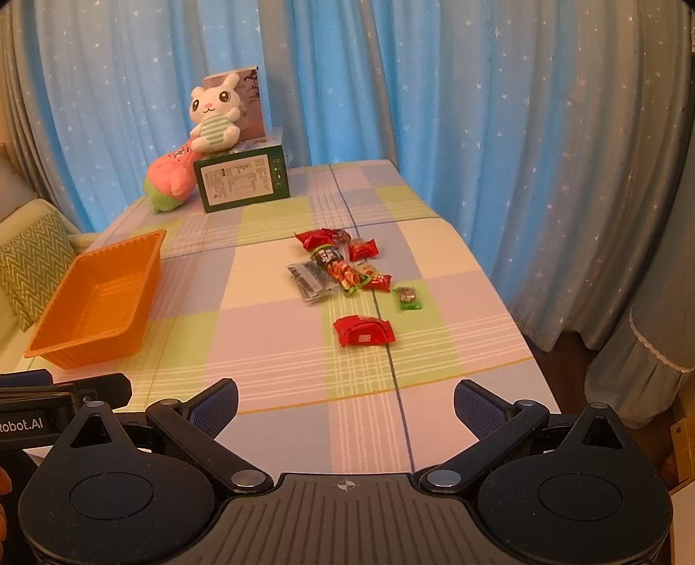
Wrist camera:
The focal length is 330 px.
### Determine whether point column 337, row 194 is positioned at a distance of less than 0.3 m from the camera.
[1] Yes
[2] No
[2]

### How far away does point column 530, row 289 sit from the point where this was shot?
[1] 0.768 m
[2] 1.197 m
[2]

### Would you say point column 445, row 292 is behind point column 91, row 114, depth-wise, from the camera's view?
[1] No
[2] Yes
[1]

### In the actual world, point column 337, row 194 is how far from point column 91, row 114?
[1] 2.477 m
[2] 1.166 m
[2]

